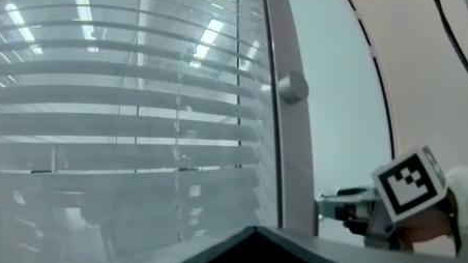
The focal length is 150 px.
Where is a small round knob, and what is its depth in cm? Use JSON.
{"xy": [292, 86], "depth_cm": 12.3}
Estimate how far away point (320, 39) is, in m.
0.665
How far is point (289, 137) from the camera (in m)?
0.127
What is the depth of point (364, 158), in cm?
61.1
